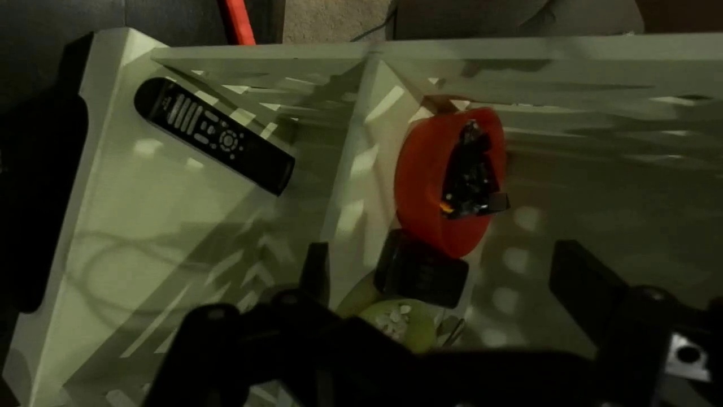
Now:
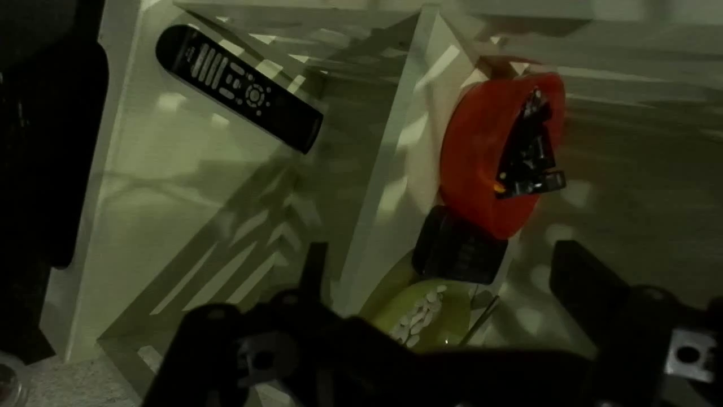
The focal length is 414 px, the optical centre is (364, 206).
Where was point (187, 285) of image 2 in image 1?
[160, 328]
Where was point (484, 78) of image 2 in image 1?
[430, 114]
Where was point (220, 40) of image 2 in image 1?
[196, 91]
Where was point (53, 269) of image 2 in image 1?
[21, 314]
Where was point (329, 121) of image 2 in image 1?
[300, 164]
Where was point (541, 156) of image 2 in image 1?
[484, 180]
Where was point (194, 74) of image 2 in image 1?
[170, 121]
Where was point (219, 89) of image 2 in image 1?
[194, 135]
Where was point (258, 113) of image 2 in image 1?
[232, 156]
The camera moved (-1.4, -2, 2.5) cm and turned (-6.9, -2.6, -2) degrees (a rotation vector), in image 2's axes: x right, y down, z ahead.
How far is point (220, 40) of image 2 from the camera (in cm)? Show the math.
Match in image 1: (196, 91)
Lens distortion: small
Without the rotation = (196, 91) rotated by (6.9, 2.6, 2) degrees = (216, 32)
Parallax in y = 32 - 40 = -8 px, too small to triangulate
Depth: about 45.8 cm
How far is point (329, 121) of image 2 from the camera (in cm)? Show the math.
Match in image 1: (300, 164)
Lens distortion: small
Without the rotation = (300, 164) rotated by (6.9, 2.6, 2) degrees = (320, 111)
Parallax in y = 111 - 121 = -10 px
Pixels from centre = 111 - 206 = -95 px
Depth = (focal length * move down - pixels from centre * move ahead) / parallax = (414 * (-2) - (-95) * 2.5) / (-10) = (-828 - (-237.5)) / (-10) = -590.5 / (-10) = 59.0 cm
